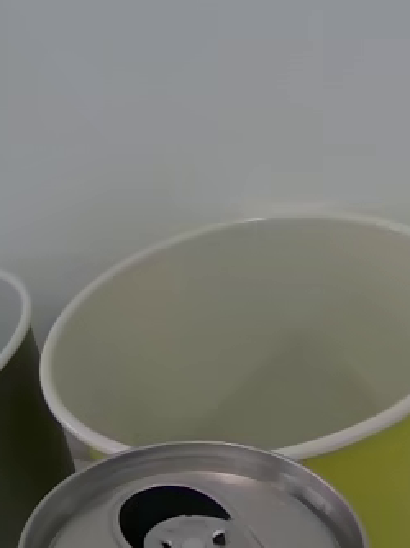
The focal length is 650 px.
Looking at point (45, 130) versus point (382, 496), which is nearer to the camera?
point (382, 496)

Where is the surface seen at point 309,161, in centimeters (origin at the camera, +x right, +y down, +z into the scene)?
(5.7, -6.0, 36.4)

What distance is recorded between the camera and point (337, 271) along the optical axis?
1.179 feet

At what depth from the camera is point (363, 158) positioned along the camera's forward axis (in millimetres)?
353

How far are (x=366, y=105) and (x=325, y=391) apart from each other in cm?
17.1

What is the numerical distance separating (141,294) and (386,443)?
181mm

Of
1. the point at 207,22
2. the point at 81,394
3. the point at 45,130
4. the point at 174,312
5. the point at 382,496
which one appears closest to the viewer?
the point at 382,496

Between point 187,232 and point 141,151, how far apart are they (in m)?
0.057

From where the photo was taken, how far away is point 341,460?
221 millimetres

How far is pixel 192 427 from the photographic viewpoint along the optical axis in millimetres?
397

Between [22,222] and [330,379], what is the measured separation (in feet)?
0.796

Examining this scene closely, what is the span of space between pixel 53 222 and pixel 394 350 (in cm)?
24.6

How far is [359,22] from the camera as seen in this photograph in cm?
31.8

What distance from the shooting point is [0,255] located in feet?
1.600

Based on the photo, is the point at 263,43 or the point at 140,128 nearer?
the point at 263,43

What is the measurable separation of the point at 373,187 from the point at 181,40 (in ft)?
0.421

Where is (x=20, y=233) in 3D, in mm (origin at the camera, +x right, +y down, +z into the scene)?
(-134, -28, 472)

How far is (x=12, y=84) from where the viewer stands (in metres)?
0.415

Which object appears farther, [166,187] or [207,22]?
[166,187]

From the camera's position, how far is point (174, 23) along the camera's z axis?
0.350m

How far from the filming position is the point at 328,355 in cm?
39.0

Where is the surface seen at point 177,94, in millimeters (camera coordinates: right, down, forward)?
(-15, -98, 368)

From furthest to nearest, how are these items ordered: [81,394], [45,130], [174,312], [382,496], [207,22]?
[45,130] > [174,312] > [207,22] > [81,394] > [382,496]
